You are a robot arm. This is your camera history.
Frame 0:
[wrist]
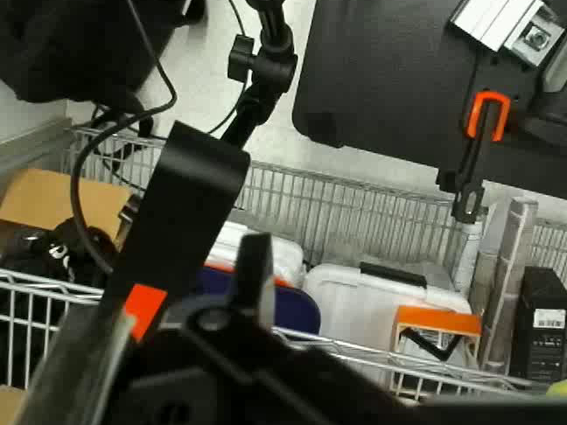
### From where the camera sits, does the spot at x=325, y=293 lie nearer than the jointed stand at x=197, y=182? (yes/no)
no

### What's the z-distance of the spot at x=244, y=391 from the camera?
approx. 3.9 inches

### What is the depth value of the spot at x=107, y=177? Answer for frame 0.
approx. 57.7 inches

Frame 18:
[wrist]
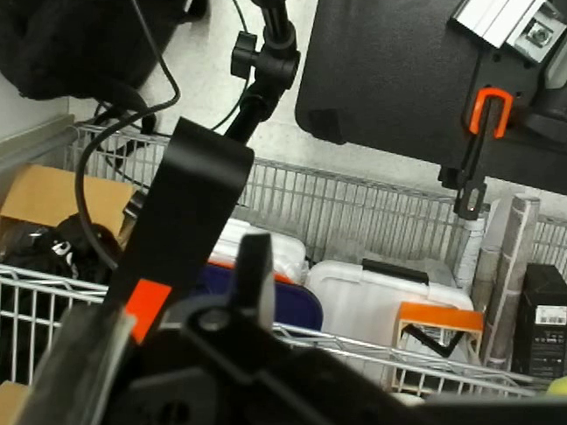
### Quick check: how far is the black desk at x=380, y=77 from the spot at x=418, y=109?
approx. 1.7 inches

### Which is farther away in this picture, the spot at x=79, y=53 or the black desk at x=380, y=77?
the spot at x=79, y=53

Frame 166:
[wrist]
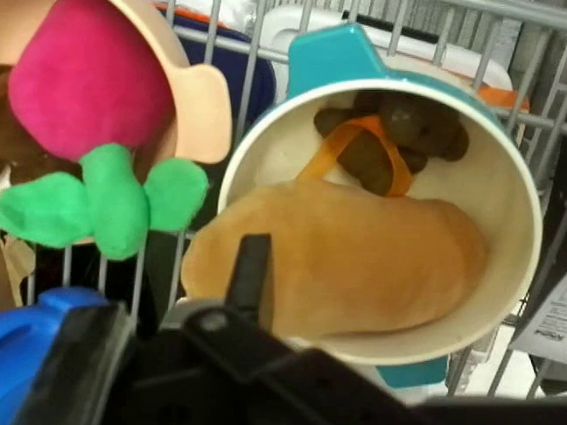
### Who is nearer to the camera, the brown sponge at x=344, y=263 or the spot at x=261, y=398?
the spot at x=261, y=398

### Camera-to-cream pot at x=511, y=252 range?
approx. 10.0 inches

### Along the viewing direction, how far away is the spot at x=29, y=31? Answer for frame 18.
approx. 38.8 inches

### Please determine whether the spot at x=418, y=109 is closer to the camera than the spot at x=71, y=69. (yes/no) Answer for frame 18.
yes

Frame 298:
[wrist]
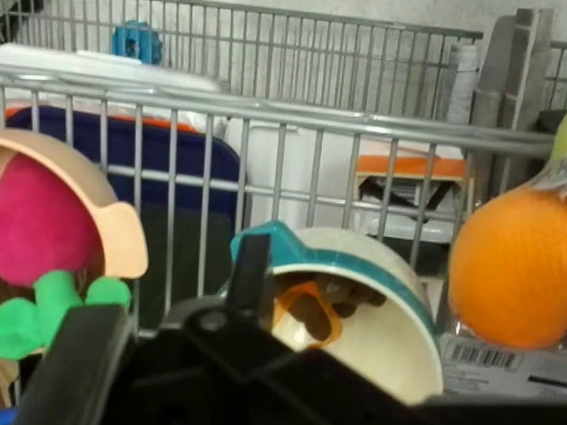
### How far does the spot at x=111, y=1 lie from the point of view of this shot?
approx. 42.6 inches

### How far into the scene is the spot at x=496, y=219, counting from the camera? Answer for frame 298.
approx. 11.6 inches

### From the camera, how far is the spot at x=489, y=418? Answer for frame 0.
approx. 3.6 inches

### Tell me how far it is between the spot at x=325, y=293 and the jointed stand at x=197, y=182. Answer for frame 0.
approx. 35.7 inches

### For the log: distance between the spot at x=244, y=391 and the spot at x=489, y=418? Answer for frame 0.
approx. 1.4 inches

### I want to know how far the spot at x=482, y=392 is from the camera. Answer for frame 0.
approx. 25.7 inches

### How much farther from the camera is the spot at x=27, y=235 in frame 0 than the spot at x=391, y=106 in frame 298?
6.2 inches

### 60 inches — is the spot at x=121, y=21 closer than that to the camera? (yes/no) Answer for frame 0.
yes

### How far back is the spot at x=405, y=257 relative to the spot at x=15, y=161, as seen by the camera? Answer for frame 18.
approx. 7.7 inches

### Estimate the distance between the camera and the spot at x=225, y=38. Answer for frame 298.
approx. 40.1 inches

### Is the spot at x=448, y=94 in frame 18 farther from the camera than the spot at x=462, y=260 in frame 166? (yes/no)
yes

